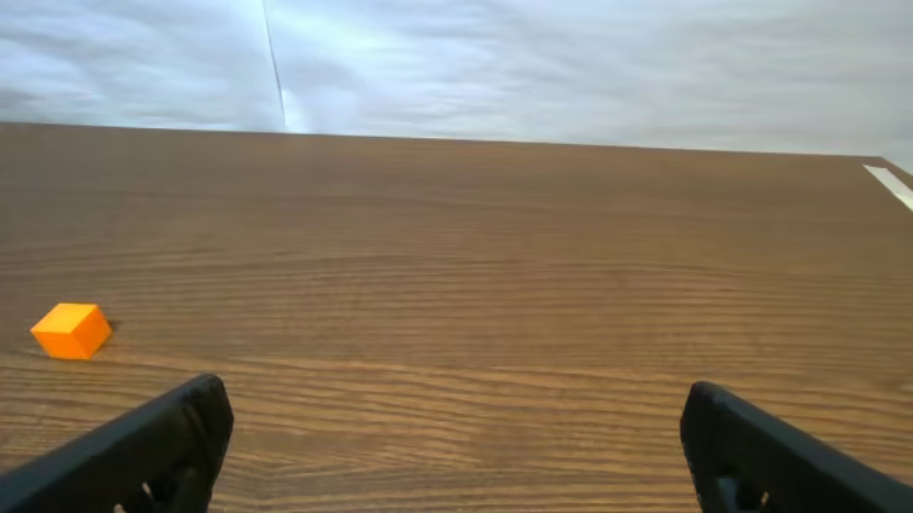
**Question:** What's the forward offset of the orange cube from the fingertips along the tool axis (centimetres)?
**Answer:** 16

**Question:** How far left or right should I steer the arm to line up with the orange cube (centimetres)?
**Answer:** 25 left

